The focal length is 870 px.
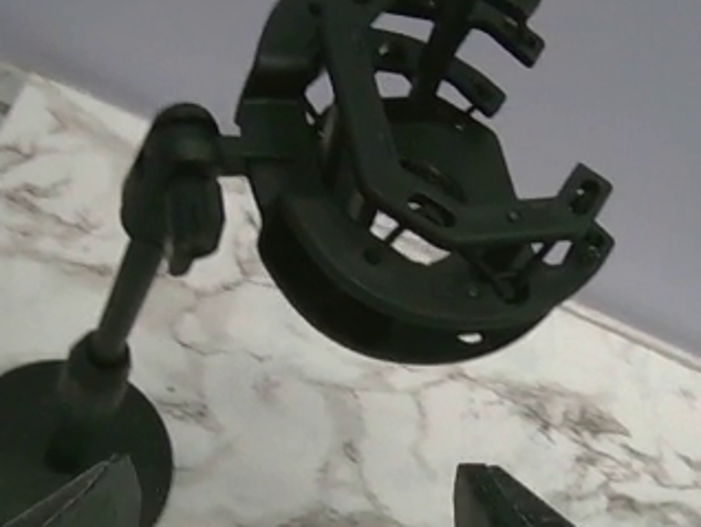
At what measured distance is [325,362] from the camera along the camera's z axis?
0.509 meters

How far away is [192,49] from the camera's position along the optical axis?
50.6cm

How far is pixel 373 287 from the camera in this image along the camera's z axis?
0.192 metres

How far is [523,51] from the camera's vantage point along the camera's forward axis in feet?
0.795

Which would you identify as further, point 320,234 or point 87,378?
point 87,378

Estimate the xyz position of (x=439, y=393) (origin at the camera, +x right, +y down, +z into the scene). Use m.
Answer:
(0.055, 0.081, 0.529)

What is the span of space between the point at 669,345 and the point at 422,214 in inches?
19.14

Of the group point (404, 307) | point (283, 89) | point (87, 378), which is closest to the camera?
point (404, 307)

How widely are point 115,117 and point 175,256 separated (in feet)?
1.182

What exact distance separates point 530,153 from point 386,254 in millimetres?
337

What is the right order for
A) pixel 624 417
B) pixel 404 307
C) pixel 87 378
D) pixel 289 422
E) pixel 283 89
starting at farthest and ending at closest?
pixel 624 417 > pixel 289 422 > pixel 87 378 > pixel 283 89 > pixel 404 307

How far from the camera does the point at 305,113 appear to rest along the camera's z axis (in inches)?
8.61

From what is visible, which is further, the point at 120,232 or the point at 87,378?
the point at 120,232

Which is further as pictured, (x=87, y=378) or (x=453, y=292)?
(x=87, y=378)

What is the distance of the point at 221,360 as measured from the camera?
19.08 inches

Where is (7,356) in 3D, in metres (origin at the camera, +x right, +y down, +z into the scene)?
(-0.177, 0.048, 0.439)

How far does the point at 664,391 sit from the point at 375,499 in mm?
243

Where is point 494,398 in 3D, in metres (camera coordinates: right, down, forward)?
(0.091, 0.086, 0.543)

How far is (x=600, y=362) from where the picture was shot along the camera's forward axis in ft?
1.939

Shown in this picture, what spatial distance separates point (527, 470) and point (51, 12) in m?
0.388

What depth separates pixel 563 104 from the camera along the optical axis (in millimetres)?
480

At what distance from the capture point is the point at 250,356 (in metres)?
0.492

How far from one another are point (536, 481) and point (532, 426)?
0.036m
